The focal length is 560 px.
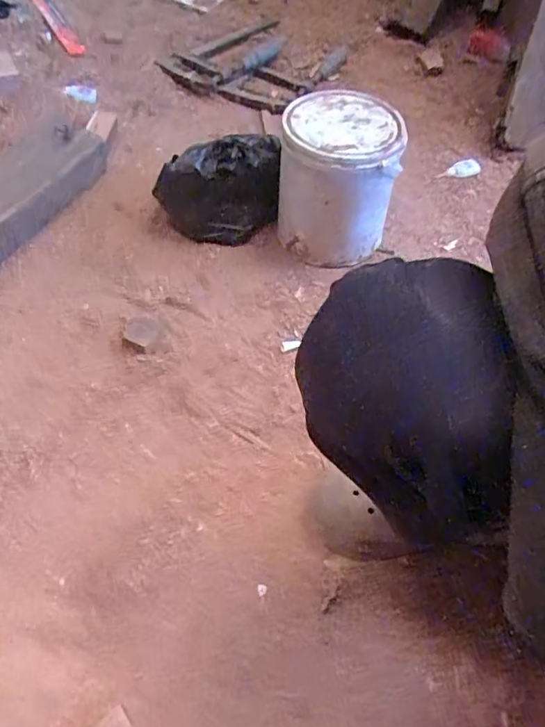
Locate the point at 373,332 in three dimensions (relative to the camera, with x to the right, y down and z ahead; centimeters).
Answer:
(5.6, -1.7, 30.8)

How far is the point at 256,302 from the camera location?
33.38 inches

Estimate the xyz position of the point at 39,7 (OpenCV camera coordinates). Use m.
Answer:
(-0.546, -0.834, 1.300)

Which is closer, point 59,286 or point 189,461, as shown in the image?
point 189,461

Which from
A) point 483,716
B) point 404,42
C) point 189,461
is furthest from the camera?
point 404,42

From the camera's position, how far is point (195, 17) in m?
1.350

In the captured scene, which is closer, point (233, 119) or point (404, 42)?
point (233, 119)

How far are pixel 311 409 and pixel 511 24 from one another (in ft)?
5.030

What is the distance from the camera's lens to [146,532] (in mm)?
629

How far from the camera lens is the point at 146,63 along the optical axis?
1224 mm

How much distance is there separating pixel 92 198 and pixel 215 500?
1.810ft

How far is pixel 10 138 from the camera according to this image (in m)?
1.025

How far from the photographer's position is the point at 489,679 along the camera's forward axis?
0.549 meters

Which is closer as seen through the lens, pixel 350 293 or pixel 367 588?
pixel 350 293

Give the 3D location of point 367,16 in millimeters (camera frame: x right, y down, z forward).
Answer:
(240, -880, 1407)

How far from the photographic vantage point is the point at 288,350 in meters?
0.790

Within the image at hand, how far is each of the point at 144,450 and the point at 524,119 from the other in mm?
971

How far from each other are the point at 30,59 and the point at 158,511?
104.1 centimetres

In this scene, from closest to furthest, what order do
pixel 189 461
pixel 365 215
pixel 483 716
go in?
1. pixel 483 716
2. pixel 189 461
3. pixel 365 215

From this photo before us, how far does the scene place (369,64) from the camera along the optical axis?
1.292 m

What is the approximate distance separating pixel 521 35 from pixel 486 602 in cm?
145.5

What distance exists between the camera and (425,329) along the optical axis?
30.1 centimetres

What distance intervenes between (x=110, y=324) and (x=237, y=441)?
0.846 feet
